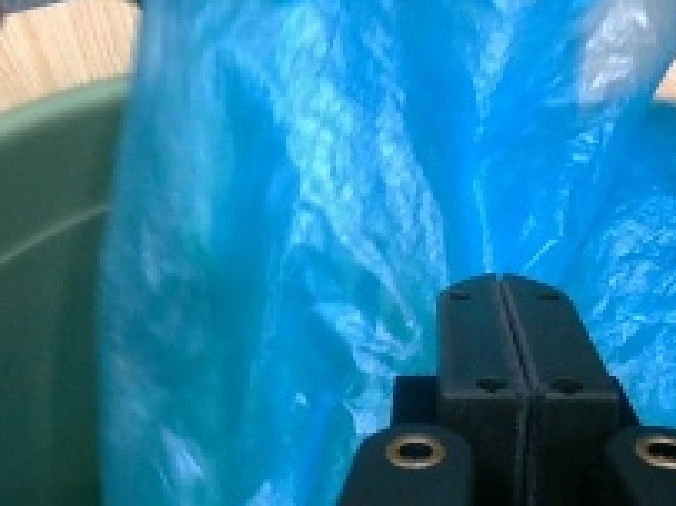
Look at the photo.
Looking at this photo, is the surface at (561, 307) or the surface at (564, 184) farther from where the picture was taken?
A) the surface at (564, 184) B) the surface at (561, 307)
A) the surface at (564, 184)

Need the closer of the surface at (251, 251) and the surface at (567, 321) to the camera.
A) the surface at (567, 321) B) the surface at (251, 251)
A) the surface at (567, 321)

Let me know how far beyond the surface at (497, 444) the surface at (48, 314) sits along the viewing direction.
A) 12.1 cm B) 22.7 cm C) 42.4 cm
A) 12.1 cm

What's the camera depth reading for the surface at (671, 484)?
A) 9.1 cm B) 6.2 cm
B) 6.2 cm

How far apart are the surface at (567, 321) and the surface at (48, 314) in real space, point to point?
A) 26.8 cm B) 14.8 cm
B) 14.8 cm

